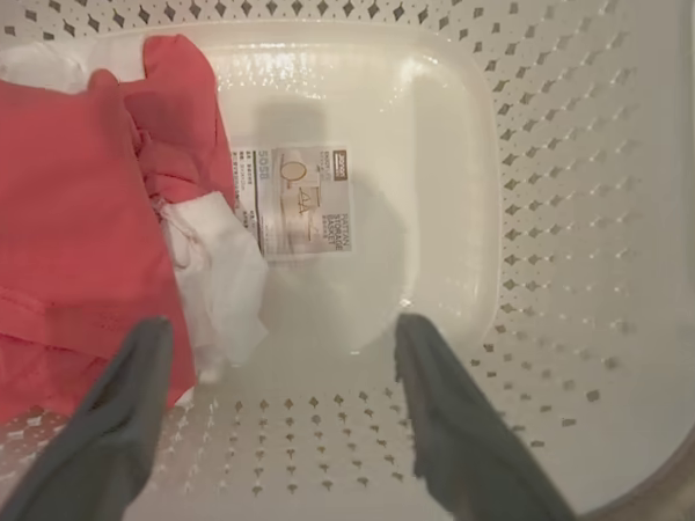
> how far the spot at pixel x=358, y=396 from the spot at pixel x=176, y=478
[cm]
11.0 cm
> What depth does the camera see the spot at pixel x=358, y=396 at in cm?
30.6 cm
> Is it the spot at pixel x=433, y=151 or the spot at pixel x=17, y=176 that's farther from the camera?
the spot at pixel x=433, y=151
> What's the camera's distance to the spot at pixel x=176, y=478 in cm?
22.7 cm
